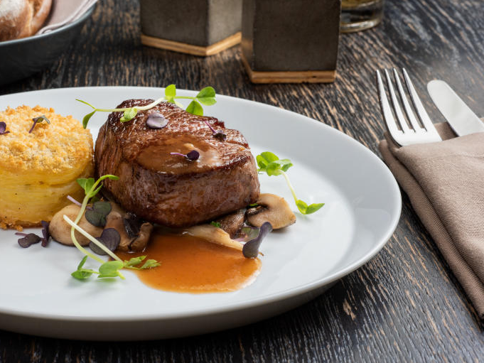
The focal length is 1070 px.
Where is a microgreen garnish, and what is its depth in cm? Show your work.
Pixel: (168, 97)
Edges: (84, 117), (214, 96)
Size in the image = sqrt((214 - 84)^2 + (117 - 96)^2) = 132 px
Physical size: about 7.5 cm
Distance = focal length * physical size / size in the image = 1070 * 7.5 / 132 = 60.8 cm
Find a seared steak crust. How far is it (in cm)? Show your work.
Pixel: (173, 173)
Edges: (95, 146), (257, 187)
Size in the image = sqrt((257 - 95)^2 + (187 - 146)^2) = 167 px
Physical size: about 8.4 cm
Distance = focal length * physical size / size in the image = 1070 * 8.4 / 167 = 53.8 cm
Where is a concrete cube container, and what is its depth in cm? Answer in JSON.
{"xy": [291, 28], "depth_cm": 72.3}
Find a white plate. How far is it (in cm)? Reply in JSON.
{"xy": [39, 279], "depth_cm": 50.5}
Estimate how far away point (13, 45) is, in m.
0.682
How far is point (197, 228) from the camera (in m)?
0.536
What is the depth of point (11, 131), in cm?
56.4
